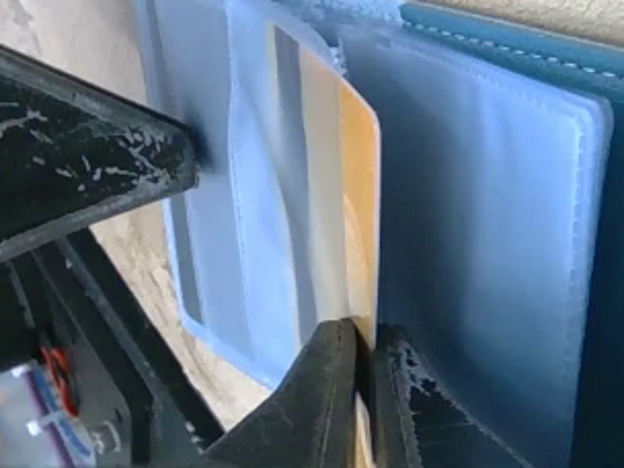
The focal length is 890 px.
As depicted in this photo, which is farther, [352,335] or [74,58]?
[74,58]

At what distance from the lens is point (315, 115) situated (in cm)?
14.7

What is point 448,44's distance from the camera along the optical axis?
0.129m

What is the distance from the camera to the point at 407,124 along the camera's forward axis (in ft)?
0.445

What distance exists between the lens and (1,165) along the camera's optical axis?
0.178 m

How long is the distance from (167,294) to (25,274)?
10.1 cm

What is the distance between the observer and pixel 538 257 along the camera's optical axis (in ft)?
0.382

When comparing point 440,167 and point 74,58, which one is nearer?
point 440,167

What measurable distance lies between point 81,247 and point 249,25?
21.0 cm

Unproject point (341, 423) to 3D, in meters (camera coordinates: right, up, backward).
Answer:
(0.003, -0.021, -0.099)

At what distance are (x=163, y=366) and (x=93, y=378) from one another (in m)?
0.042

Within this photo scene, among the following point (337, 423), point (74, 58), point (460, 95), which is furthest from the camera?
point (74, 58)

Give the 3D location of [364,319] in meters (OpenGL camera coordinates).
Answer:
(0.008, -0.013, -0.136)

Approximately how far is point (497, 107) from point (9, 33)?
0.872ft

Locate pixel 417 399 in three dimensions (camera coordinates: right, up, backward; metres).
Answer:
(0.012, -0.019, -0.104)

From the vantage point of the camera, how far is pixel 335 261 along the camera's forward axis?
0.496 ft

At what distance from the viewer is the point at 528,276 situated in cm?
11.9

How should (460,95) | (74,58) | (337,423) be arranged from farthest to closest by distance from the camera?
(74,58) → (460,95) → (337,423)

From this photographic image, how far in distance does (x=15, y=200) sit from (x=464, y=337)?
9.5 cm

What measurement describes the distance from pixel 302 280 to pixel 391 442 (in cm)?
8.2

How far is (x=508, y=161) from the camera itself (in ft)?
0.384

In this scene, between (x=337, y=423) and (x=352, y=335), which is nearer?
(x=337, y=423)

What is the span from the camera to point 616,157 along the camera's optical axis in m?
0.106
